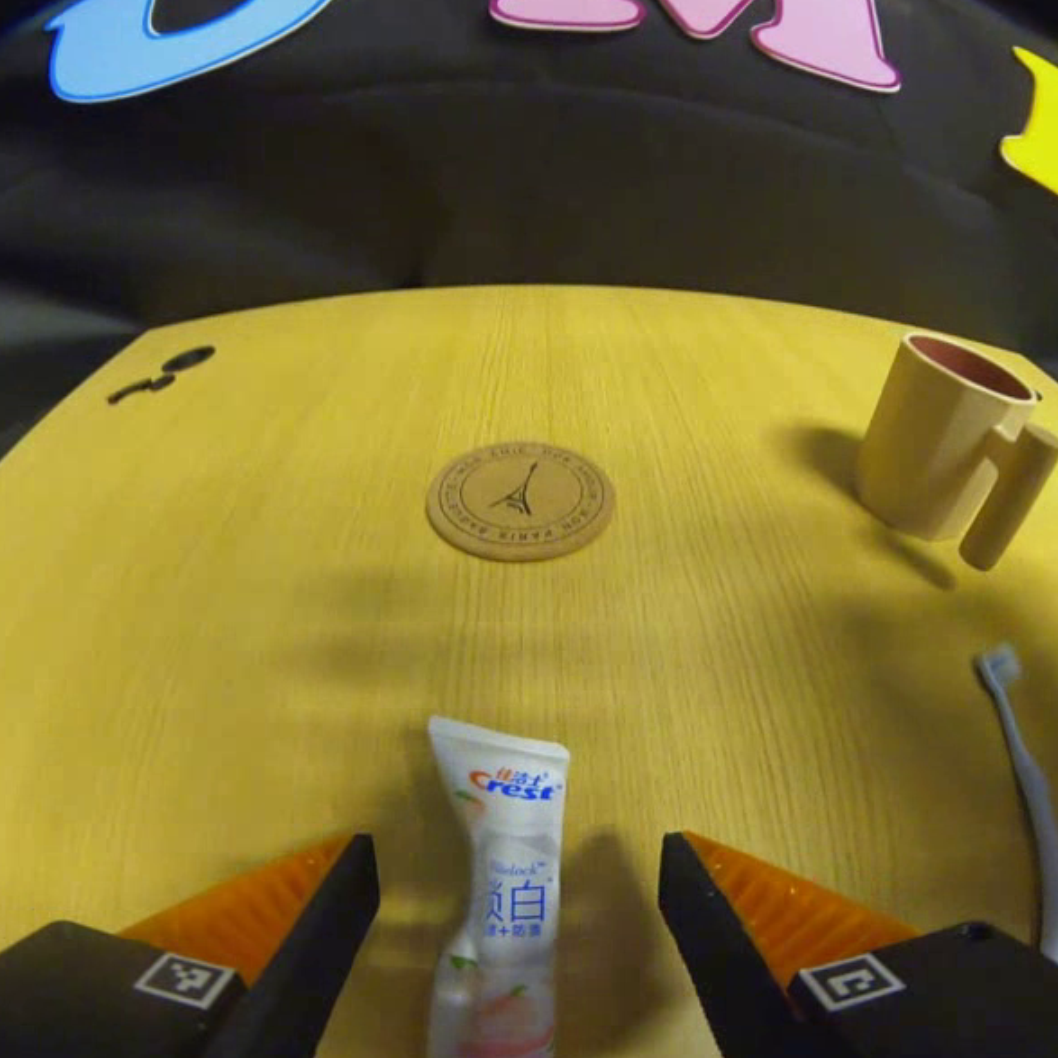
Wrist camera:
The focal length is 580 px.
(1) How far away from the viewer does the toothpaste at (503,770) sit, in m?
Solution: ~0.152 m.
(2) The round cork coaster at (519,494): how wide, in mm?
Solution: ~89 mm.
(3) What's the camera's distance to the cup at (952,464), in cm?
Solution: ~22.3 cm.
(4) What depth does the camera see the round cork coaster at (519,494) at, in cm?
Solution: ~27.8 cm.
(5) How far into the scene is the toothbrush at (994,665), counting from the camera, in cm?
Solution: ~20.2 cm.
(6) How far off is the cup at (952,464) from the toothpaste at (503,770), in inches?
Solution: ~10.3 in.
